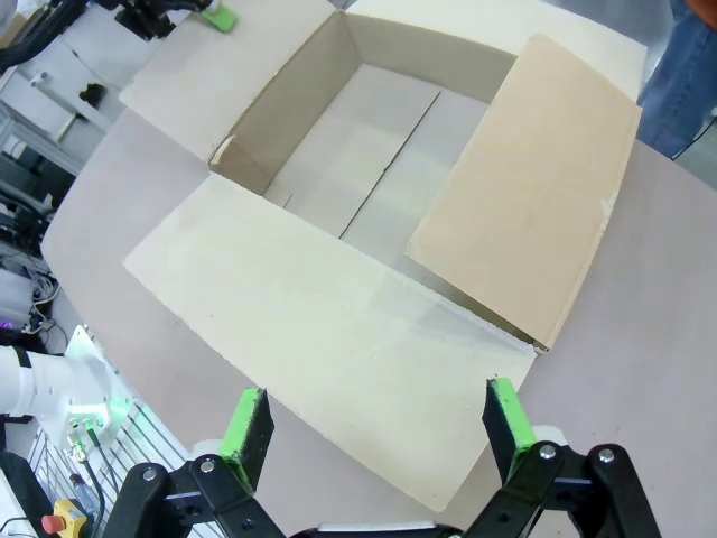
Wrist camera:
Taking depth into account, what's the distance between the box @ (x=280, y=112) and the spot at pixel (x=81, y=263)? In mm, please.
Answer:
~415 mm
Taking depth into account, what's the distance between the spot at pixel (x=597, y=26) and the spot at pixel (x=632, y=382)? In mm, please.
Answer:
~384 mm
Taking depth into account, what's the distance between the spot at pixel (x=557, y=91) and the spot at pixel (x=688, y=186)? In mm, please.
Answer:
~237 mm
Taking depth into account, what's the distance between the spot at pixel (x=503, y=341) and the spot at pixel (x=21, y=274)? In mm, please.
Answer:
~2298 mm
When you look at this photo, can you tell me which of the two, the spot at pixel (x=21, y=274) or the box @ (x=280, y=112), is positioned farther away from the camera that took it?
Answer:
the spot at pixel (x=21, y=274)
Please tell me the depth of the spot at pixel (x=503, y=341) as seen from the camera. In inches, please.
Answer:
~10.8 in
